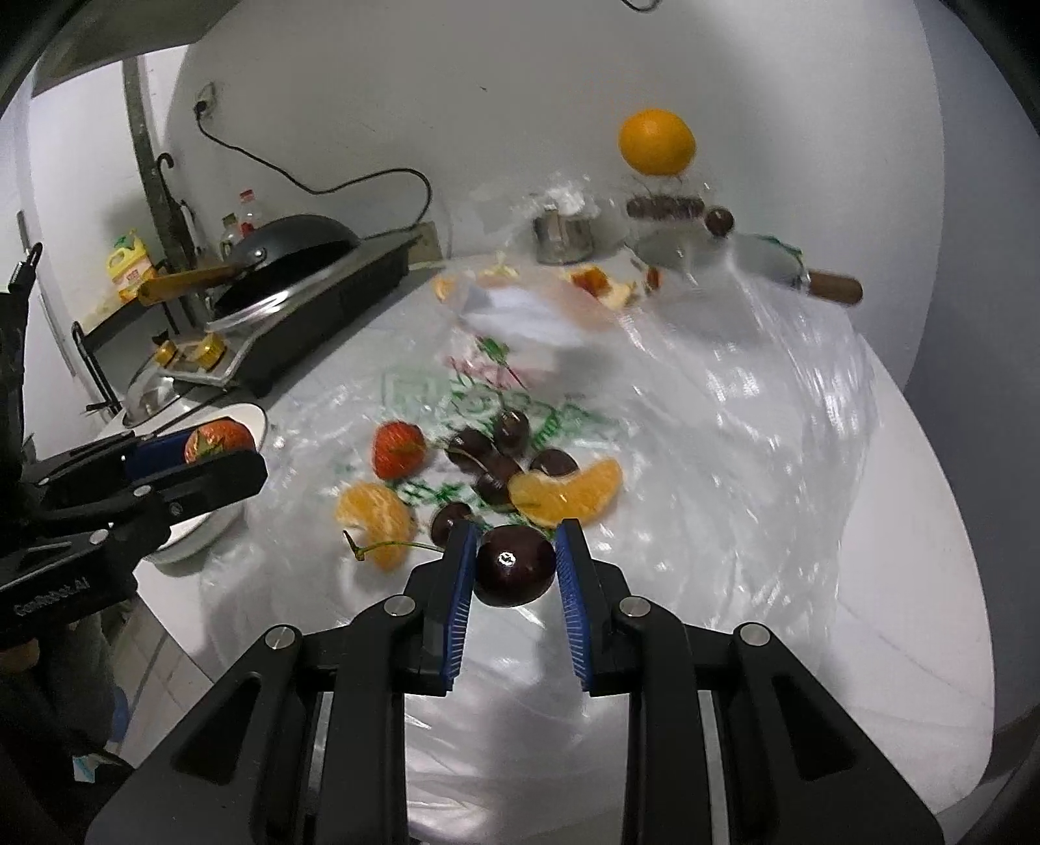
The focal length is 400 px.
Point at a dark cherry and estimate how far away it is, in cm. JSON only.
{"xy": [514, 558], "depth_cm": 11.2}
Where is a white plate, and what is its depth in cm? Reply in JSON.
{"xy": [196, 532], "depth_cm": 20.5}
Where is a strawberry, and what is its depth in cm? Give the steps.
Pixel: (398, 444)
Edge pixels: (399, 420), (399, 478)
Size in the image = 478 - 420 = 58 px
True size ≈ 3.7 cm
Depth = focal length · true size / size in the image = 400 · 3.7 / 58 = 25.5 cm
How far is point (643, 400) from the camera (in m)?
0.217
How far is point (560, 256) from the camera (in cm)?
54.2
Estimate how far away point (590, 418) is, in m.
0.256
